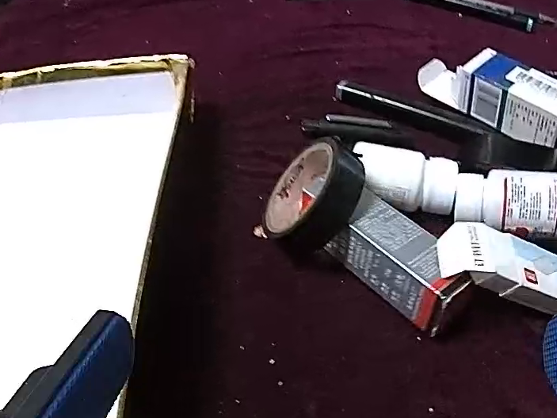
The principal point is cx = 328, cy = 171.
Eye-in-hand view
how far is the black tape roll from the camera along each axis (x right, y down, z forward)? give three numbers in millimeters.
(-7, 11, 235)

